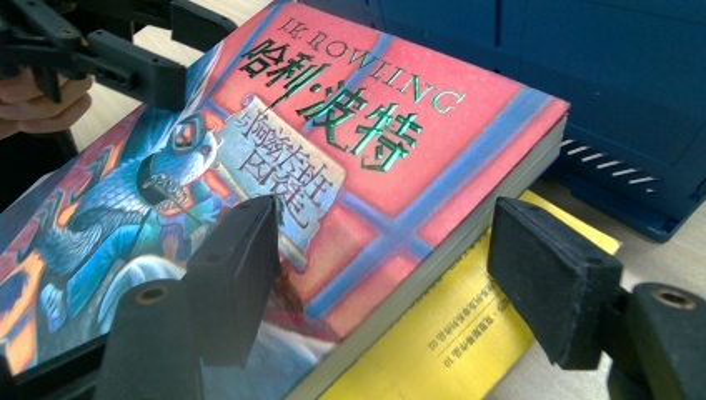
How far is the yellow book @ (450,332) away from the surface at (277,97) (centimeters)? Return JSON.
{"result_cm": 11.2}
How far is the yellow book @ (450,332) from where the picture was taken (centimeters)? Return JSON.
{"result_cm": 10.0}
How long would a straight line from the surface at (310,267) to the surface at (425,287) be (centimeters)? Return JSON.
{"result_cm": 3.6}
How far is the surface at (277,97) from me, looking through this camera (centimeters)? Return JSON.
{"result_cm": 15.2}
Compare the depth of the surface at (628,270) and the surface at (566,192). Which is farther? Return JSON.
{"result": "surface at (566,192)"}
